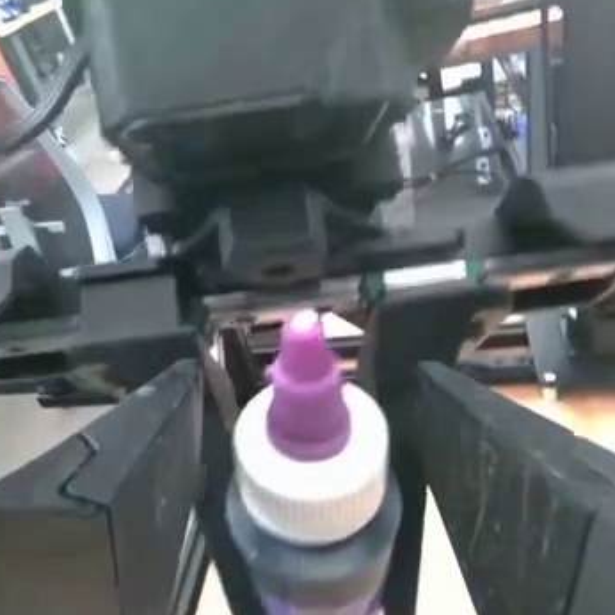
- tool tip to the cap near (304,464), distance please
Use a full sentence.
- The Euclidean distance from the gripper fingertips to the cap near (304,464) is 1.6 centimeters.
